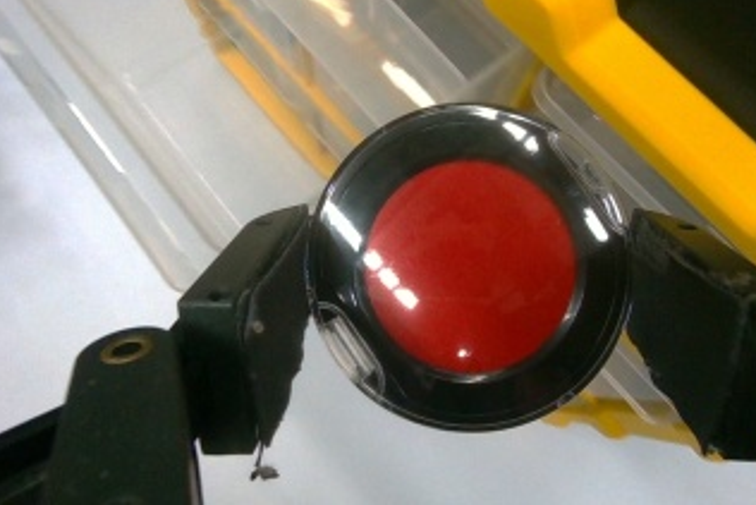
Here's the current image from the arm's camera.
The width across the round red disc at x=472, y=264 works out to 3.3 cm.
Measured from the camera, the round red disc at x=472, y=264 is 8.3 cm away.
